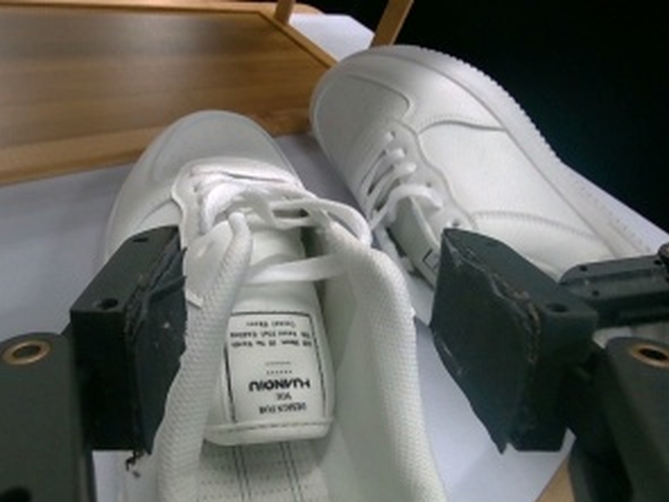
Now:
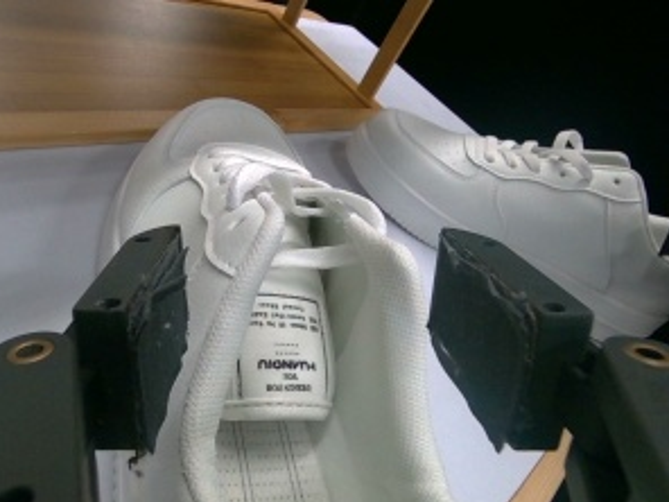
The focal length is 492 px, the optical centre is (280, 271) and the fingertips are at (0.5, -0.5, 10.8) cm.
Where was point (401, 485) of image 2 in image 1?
out of view
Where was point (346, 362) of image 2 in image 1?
[344, 375]
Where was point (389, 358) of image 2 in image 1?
[379, 373]
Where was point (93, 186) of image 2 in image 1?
[87, 213]
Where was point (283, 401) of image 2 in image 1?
[277, 422]
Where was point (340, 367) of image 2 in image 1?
[338, 379]
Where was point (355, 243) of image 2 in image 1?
[339, 253]
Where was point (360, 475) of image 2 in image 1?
[364, 493]
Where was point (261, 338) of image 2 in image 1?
[250, 358]
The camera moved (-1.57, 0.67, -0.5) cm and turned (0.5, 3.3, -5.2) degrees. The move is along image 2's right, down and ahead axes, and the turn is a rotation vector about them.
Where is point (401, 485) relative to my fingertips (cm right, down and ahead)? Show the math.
Same point in image 1: out of view, so can't triangulate
Depth by eye ≈ 14.3 cm
Right of the camera = (x − centre x) × depth / focal length = (401 − 280) × 14.3 / 492 = 3.5 cm
Down from the camera = (y − centre y) × depth / focal length = (485 − 271) × 14.3 / 492 = 6.2 cm
Offset = (right, down, depth) − fingertips = (3.5, 6.2, 14.3) − (0.5, -0.5, 10.8) = (3.0, 6.7, 3.5) cm
Would the fingertips close on that exact spot? no
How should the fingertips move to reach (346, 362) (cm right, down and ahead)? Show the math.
Same point in image 1: (344, 375)
Lens distortion: small
With the camera's turn undone = (344, 375) rotated by (-0.5, -3.3, 5.2) degrees = (306, 383)
Disparity in x = 306 − 346 = -40 px
Pixels from centre = 306 − 280 = 26 px
Depth = (focal length × move right − pixels from centre × move ahead) / disparity = (492 × (-1.57) − 26 × (-0.5)) / (-40) = (-772.44 − (-13)) / (-40) = -759.44 / (-40) = 19.0 cm
Right of the camera = (x − centre x) × depth / focal length = (346 − 280) × 19.0 / 492 = 2.5 cm
Down from the camera = (y − centre y) × depth / focal length = (362 − 271) × 19.0 / 492 = 3.5 cm
Offset = (right, down, depth) − fingertips = (2.5, 3.5, 19.0) − (0.5, -0.5, 10.8) = (2.0, 4.0, 8.2) cm
Would the fingertips close on that exact spot? no
